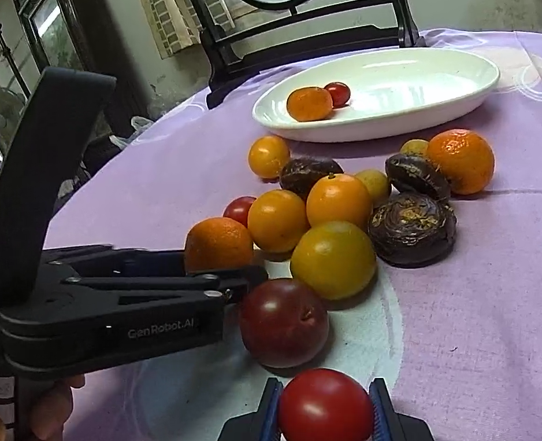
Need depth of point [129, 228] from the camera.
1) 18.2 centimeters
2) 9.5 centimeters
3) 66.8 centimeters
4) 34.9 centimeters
4
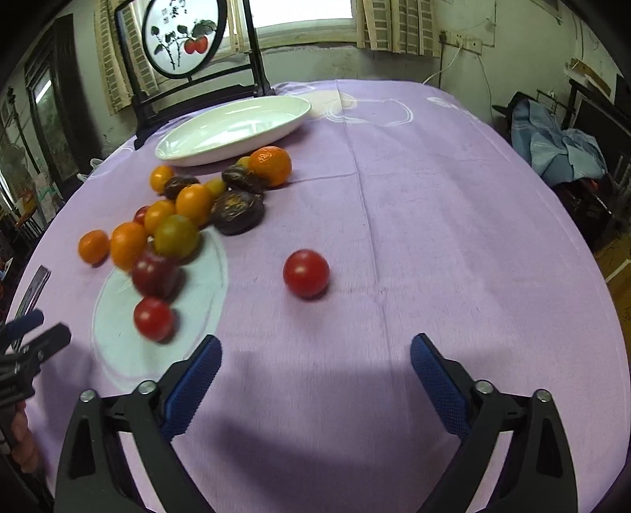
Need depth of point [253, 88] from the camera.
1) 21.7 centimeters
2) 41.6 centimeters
2
